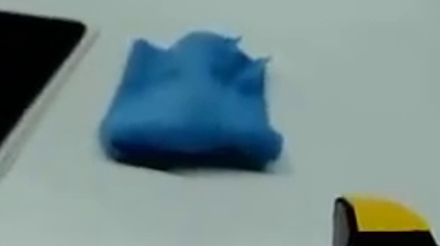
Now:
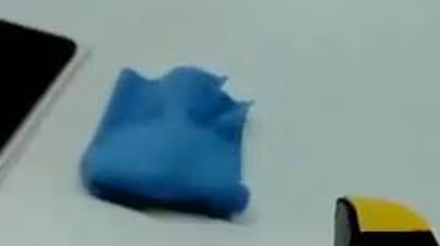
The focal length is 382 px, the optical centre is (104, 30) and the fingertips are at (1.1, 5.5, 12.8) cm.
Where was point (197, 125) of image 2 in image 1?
[216, 83]
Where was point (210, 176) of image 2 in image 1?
[238, 125]
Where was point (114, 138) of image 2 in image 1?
[133, 102]
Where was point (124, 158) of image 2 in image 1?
[145, 118]
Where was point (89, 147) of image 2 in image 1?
[108, 112]
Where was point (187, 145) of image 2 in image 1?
[209, 101]
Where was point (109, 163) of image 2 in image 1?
[130, 125]
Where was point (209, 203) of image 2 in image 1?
[240, 151]
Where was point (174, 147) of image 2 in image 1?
[196, 103]
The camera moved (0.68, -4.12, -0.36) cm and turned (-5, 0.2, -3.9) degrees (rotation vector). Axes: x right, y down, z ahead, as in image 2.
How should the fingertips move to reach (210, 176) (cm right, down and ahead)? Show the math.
Match in image 1: (238, 125)
Lens distortion: too large to triangulate
Depth ≈ 18.6 cm
Right of the camera ≈ 5.6 cm
Down from the camera ≈ 7.7 cm
From the fingertips = (right, down, depth) − fingertips = (5.6, 7.7, 18.6) − (1.1, 5.5, 12.8) = (4.5, 2.2, 5.8) cm
If I closed now, would that point be between the fingertips? no
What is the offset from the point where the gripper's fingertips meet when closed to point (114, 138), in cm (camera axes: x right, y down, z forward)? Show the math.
Match in image 1: (133, 102)
Lens distortion: small
Corrected for the turn = (133, 102) rotated by (5, -0.2, 3.9) degrees = (128, 70)
Disparity in y = 70 − 138 = -68 px
Pixels from centre = 70 − 30 = 40 px
Depth = (focal length × move down − pixels from centre × move ahead) / disparity = (382 × (-4.12) − 40 × (-0.36)) / (-68) = (-1573.84 − (-14.4)) / (-68) = -1559.44 / (-68) = 22.9 cm
Right of the camera = (x − centre x) × depth / focal length = (114 − 104) × 22.9 / 382 = 0.6 cm
Down from the camera = (y − centre y) × depth / focal length = (138 − 30) × 22.9 / 382 = 6.5 cm
From the fingertips = (right, down, depth) − fingertips = (0.6, 6.5, 22.9) − (1.1, 5.5, 12.8) = (-0.5, 1.0, 10.1) cm
If I closed now, would that point be between the fingertips? no
